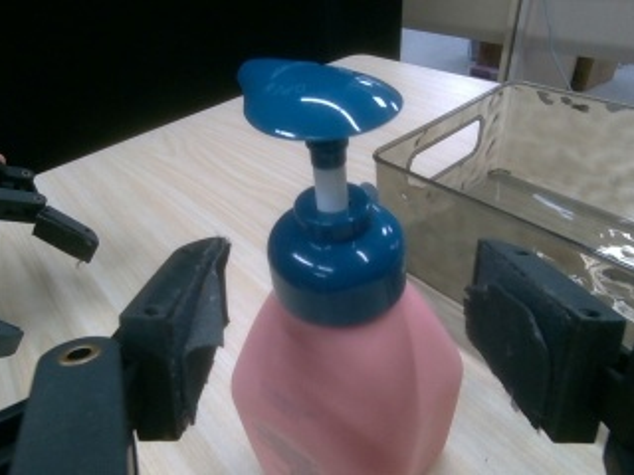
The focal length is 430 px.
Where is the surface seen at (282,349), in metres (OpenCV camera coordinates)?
(-0.010, 0.032, 0.125)

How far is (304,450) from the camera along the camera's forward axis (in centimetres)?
13.2

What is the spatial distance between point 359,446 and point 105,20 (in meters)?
0.984

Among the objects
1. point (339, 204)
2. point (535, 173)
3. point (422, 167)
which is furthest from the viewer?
point (422, 167)

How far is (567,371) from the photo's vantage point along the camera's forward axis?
70mm

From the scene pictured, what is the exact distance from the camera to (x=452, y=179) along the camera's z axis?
327mm

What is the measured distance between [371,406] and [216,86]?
1.135 meters

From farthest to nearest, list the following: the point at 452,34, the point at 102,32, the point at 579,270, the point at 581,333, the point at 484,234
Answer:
the point at 452,34
the point at 102,32
the point at 484,234
the point at 579,270
the point at 581,333

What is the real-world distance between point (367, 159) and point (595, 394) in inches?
13.66

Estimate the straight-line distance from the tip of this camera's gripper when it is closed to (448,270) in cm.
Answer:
15.1

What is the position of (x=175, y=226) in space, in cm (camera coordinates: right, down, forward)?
(-11.6, -0.9, 34.9)

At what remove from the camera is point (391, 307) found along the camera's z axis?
0.116 metres

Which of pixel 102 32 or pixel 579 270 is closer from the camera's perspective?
pixel 579 270

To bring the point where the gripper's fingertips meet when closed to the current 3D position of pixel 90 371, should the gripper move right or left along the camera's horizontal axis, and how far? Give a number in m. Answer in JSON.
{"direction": "left", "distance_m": 0.039}

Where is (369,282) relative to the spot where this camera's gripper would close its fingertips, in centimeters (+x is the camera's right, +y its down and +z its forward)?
(0.6, 0.4, -0.6)

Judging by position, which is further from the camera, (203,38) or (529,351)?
(203,38)

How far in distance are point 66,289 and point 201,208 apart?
4.68 inches

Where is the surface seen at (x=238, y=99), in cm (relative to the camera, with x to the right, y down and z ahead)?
(-10.1, -17.7, 55.2)

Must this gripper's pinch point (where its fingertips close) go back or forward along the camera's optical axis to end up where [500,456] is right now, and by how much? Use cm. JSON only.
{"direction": "forward", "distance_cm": 7.9}

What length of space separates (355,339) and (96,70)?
3.137 ft

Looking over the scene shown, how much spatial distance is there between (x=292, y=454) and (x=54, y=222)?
0.219 m

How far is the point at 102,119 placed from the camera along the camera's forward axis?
91.1 cm

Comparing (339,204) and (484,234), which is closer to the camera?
(339,204)

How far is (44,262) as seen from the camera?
32.8cm

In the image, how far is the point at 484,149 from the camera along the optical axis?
1.113ft

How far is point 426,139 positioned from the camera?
28.1 centimetres

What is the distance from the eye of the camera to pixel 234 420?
21.5 cm
